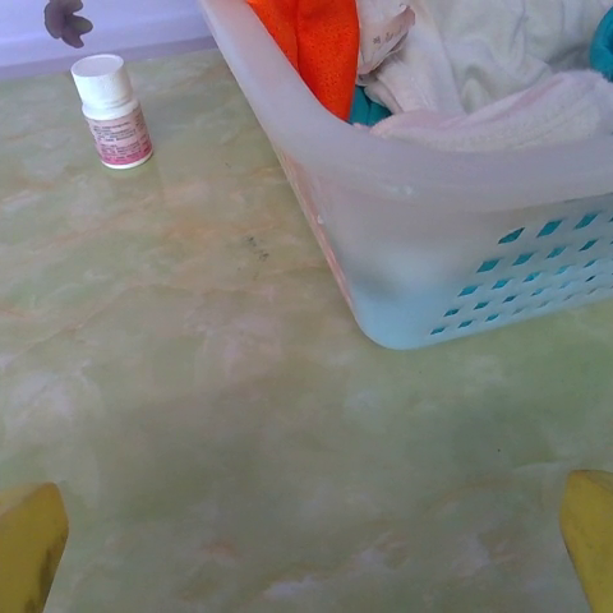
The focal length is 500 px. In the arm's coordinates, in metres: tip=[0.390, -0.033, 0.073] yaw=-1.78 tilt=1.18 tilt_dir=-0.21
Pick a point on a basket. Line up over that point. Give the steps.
Basket: at (503, 256)
Spot straight below the gripper: (316, 586)
Gap right in the picture: about 0.052 m
Gap up in the picture: about 0.060 m
Picture right, in the arm's axes = (cos(yaw), sin(yaw)) = (cos(-1.78), sin(-1.78)) = (-0.208, -0.978)
Picture up, in the arm's axes = (-sin(yaw), cos(yaw)) = (0.978, -0.208)
Move = gap right * picture right + gap up * picture up = 0.052 * (-0.208, -0.978) + 0.060 * (0.978, -0.208) = (0.048, -0.063) m
New position = tip + move = (0.390, -0.033) + (0.048, -0.063) = (0.438, -0.096) m
Distance to move = sqrt(0.048^2 + (-0.063)^2) = 0.079 m
Lined up before moving (within 0.02 m)? 0.079 >= 0.02, so no
